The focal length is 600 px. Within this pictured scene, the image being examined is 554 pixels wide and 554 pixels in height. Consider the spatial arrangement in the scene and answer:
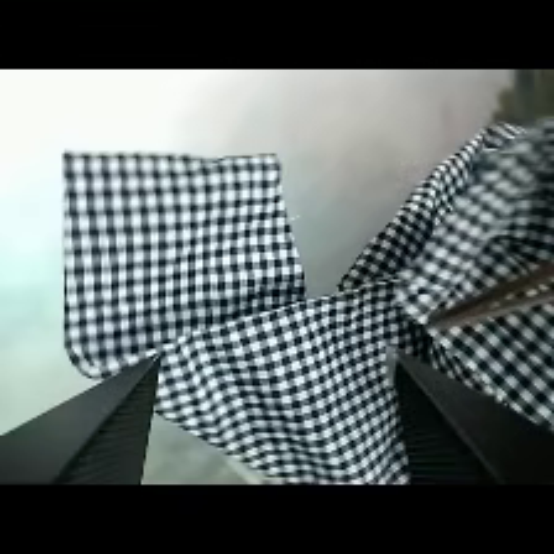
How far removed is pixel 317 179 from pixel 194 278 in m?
0.117

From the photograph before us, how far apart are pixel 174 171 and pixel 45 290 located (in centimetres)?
10.5

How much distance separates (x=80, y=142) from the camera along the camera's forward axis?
0.342 m

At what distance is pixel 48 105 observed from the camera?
1.100 feet

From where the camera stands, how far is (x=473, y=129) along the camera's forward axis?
480 millimetres

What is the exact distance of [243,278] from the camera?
0.383 metres

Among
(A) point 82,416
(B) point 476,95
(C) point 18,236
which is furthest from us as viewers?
(B) point 476,95

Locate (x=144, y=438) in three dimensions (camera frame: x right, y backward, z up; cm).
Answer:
(-2.8, -14.5, -3.7)

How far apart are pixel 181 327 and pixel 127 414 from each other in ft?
0.805

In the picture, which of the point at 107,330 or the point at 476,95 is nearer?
the point at 107,330

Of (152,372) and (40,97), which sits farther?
(40,97)

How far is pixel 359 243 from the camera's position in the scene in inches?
17.05

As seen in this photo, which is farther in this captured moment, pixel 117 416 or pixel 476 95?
pixel 476 95

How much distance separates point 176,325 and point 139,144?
112 millimetres

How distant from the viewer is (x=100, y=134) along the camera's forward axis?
1.140 feet

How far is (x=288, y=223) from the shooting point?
0.402 meters

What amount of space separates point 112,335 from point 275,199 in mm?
140

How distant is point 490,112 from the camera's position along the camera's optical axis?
0.487 meters

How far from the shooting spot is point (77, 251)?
13.41 inches

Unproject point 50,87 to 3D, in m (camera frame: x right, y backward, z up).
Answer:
(-0.117, -0.336, 0.112)

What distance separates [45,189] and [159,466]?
17.8cm

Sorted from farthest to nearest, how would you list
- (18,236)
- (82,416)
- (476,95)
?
1. (476,95)
2. (18,236)
3. (82,416)

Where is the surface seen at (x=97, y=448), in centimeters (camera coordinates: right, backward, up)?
(-2.7, -10.1, -2.8)
